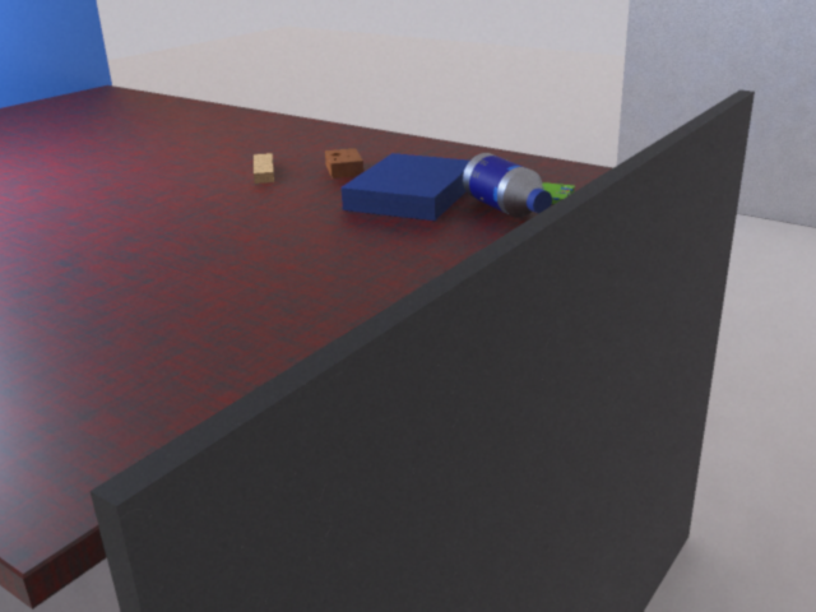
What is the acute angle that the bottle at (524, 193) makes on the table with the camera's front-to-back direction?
About 29°.
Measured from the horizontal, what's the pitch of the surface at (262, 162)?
About 0°.
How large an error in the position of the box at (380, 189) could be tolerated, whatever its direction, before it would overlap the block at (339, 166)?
About 1.5 in.
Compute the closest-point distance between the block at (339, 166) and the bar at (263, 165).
About 3.2 in.
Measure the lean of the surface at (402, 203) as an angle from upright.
About 0°.
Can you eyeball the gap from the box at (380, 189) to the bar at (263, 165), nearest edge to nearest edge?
About 6.0 in.
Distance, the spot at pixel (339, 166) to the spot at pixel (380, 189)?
About 6.8 in.
